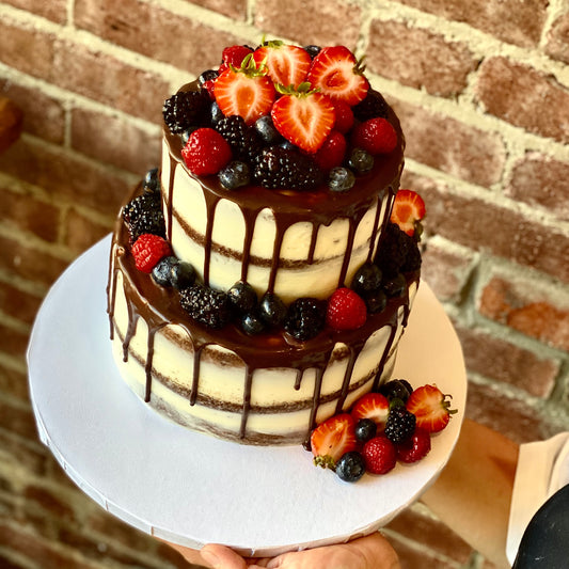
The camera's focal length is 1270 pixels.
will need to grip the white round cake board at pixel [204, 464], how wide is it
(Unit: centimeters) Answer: Close to 23.6 cm.
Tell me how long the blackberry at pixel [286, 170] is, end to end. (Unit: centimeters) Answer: That's around 3.6 cm.
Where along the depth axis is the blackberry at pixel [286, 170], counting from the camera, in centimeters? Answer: The depth is 65.3 cm.
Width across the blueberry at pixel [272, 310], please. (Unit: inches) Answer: Close to 0.7 in.
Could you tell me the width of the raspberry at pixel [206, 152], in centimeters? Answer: The raspberry at pixel [206, 152]: about 2.3 cm.
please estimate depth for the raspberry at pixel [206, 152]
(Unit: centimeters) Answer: The raspberry at pixel [206, 152] sits about 65.3 cm away.
